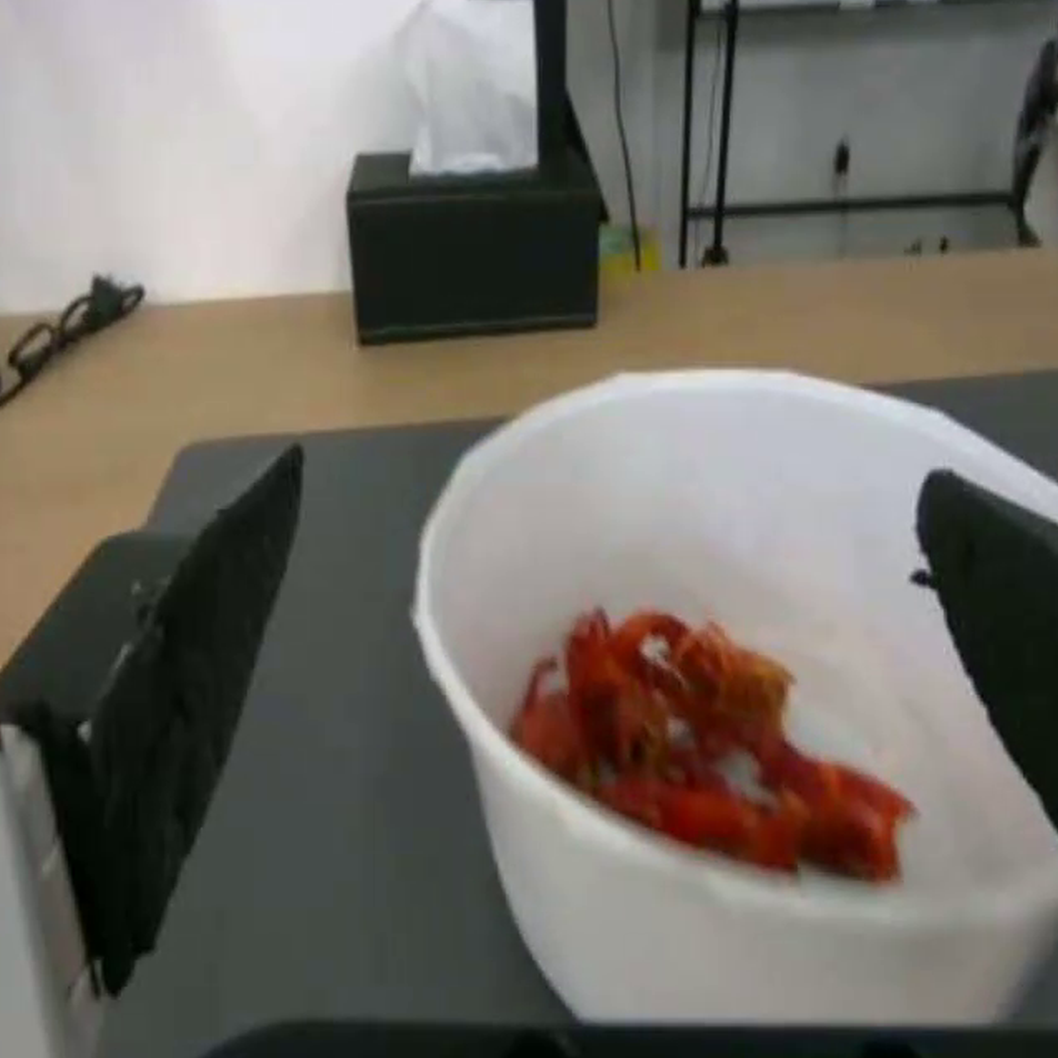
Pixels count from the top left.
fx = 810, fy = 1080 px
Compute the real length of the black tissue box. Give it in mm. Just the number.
195
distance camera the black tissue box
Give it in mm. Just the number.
640
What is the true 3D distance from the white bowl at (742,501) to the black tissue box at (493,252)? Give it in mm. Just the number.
347
